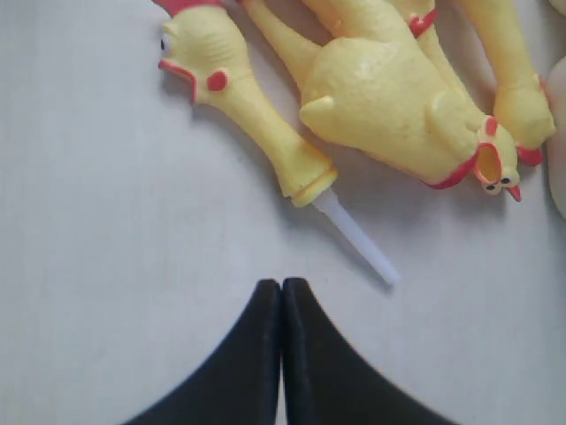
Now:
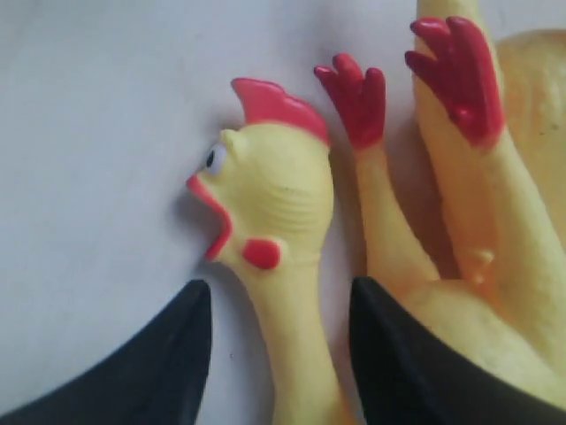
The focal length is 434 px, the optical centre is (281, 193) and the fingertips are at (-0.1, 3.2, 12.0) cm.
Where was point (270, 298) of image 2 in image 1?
[234, 103]
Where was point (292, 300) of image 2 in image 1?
[247, 99]
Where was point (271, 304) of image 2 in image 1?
[237, 106]
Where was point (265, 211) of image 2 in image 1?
[205, 55]
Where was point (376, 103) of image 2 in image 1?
out of view
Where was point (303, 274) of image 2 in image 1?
[245, 81]
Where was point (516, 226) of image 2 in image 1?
out of view
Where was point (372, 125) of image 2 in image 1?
out of view
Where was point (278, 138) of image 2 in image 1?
[190, 13]
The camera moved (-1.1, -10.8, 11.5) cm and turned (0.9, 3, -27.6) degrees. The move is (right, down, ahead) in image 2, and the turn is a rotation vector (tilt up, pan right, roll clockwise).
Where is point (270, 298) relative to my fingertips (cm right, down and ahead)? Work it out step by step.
Same point in image 1: (234, 103)
Lens distortion: small
Corrected for the turn = (234, 103) rotated by (-0.9, -3, 27.6) degrees = (258, 93)
Shift in y = 93 - 298 = -205 px
Pixels from centre = 93 - 193 = -100 px
Depth = (focal length * move down - pixels from centre * move ahead) / shift = (434 * (-10.8) - (-100) * 11.5) / (-205) = (-4687.2 - (-1150)) / (-205) = -3537.2 / (-205) = 17.3 cm
Right of the camera = (x - centre x) * depth / focal length = (270 - 281) * 17.3 / 434 = -0.4 cm
Down from the camera = (y - centre y) * depth / focal length = (298 - 193) * 17.3 / 434 = 4.2 cm
Offset = (right, down, depth) - fingertips = (-0.4, 4.2, 17.3) - (-0.1, 3.2, 12.0) = (-0.3, 1.0, 5.3) cm
Would the fingertips close on that exact spot? no
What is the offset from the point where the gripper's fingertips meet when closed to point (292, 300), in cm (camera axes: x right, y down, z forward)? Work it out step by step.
Same point in image 1: (247, 99)
Lens distortion: small
Corrected for the turn = (247, 99) rotated by (-0.9, -3, 27.6) degrees = (271, 95)
Shift in y = 95 - 300 = -205 px
Pixels from centre = 95 - 193 = -98 px
Depth = (focal length * move down - pixels from centre * move ahead) / shift = (434 * (-10.8) - (-98) * 11.5) / (-205) = (-4687.2 - (-1127)) / (-205) = -3560.2 / (-205) = 17.4 cm
Right of the camera = (x - centre x) * depth / focal length = (292 - 281) * 17.4 / 434 = 0.4 cm
Down from the camera = (y - centre y) * depth / focal length = (300 - 193) * 17.4 / 434 = 4.3 cm
Offset = (right, down, depth) - fingertips = (0.4, 4.3, 17.4) - (-0.1, 3.2, 12.0) = (0.5, 1.1, 5.4) cm
Would the fingertips close on that exact spot? no
